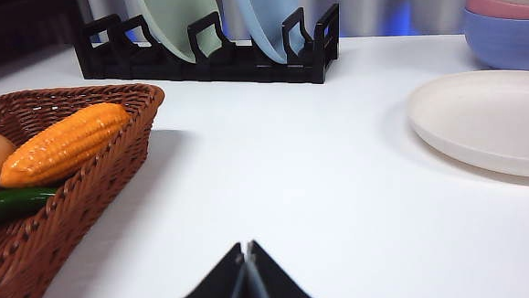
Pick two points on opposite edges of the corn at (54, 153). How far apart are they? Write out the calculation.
Physical size ≈ 12.4 cm
Opposite edges: (1, 185), (126, 110)
Size in the image = √((126 − 1)² + (185 − 110)²) = 146 px
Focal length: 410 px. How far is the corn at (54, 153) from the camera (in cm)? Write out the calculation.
Distance from the camera = focal length × physical size / size in the image = 410 × 12.4 / 146 = 34.8 cm
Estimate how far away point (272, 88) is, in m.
0.550
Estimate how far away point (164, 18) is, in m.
0.580
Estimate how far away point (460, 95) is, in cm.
43.5
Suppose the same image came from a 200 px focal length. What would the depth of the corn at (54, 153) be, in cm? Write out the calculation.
Distance from the camera = focal length × physical size / size in the image = 200 × 12.4 / 146 = 17.0 cm
